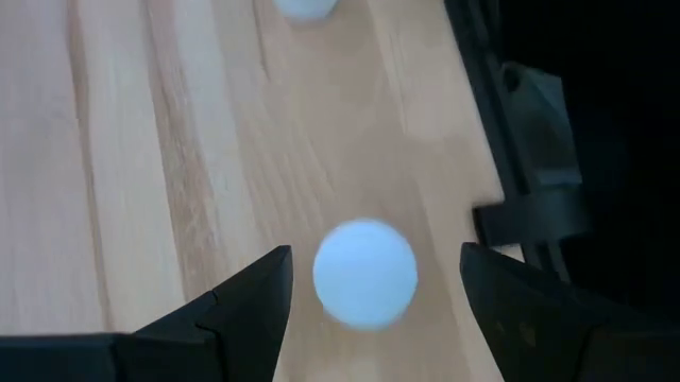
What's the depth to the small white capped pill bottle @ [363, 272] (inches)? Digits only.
4.5

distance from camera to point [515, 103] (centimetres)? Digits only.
19.7

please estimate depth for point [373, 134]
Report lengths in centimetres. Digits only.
19.9

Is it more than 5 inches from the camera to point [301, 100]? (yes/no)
yes

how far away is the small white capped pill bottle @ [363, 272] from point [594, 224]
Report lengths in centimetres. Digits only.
15.0

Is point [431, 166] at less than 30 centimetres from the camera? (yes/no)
yes

